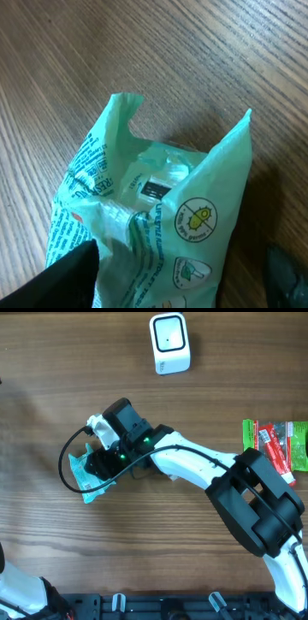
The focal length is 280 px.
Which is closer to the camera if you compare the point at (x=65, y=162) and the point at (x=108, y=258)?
point at (x=108, y=258)
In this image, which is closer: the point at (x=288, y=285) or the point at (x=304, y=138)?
point at (x=288, y=285)
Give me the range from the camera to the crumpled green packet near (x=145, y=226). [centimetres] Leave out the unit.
7.7
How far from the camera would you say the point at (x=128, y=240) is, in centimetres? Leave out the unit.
8.1
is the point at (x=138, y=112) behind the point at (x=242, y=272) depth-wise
yes
